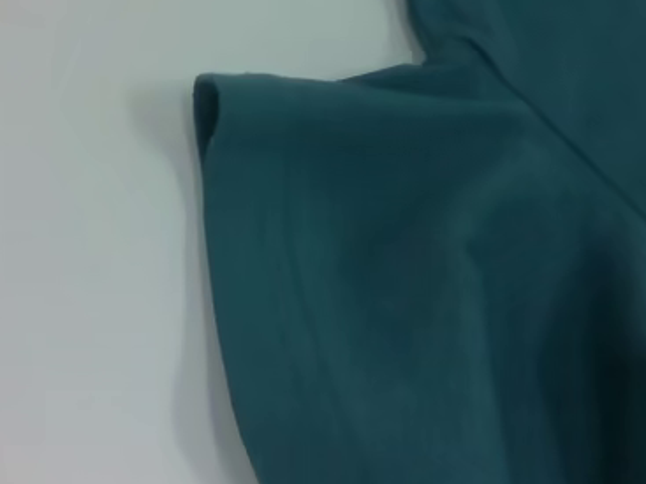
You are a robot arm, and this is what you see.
The spot at pixel (317, 80) has a depth from the camera of 288mm.
In the real scene, the spot at pixel (219, 296) and the spot at pixel (585, 187) are separated by 107mm, point to point.
In the comparison between the spot at pixel (219, 296) and the spot at pixel (585, 187), the closer to the camera is the spot at pixel (219, 296).
Between the spot at pixel (53, 122) and the spot at pixel (421, 479), the lens is nearest to the spot at pixel (421, 479).
The camera is separated from the spot at pixel (80, 143) by 253mm.
Taking depth into account, the spot at pixel (317, 80) and the spot at pixel (53, 122) are 73mm apart.
From the lens, the spot at pixel (173, 321) is about 232mm away.
